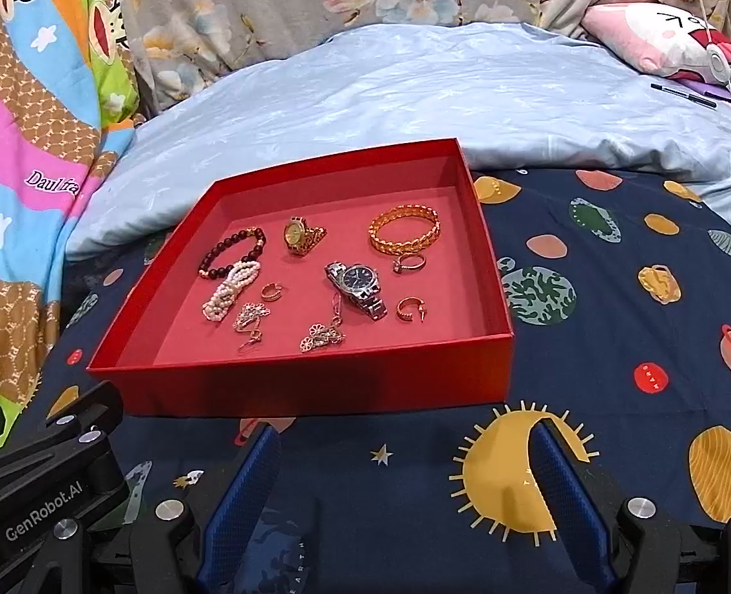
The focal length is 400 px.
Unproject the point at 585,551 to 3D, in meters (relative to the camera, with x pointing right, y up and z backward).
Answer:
(0.045, -0.052, -0.061)

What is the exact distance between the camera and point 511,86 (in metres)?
0.517

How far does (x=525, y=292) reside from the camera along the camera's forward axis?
0.239 m

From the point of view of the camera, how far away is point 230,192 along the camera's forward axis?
1.232 feet

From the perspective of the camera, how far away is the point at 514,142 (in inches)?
13.82

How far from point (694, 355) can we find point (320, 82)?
771 millimetres

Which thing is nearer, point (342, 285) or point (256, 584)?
point (256, 584)

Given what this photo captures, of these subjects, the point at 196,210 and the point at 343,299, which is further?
the point at 196,210

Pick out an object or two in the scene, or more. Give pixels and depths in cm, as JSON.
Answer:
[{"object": "pink plush pillow", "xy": [666, 38], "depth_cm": 53.9}, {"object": "shallow red tray", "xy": [312, 390], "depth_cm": 18.5}, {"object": "silver watch", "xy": [357, 287], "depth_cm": 24.6}]

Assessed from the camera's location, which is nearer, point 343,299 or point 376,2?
point 343,299

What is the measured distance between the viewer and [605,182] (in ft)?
1.051

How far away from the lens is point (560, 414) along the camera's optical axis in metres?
0.171

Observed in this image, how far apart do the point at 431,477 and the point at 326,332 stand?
11.4cm

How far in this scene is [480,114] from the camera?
0.420 meters

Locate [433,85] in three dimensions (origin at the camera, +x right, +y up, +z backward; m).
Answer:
(0.098, 0.331, -0.554)

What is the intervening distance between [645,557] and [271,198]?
388mm

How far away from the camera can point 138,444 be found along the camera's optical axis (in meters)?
0.211

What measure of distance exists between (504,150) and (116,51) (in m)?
0.981
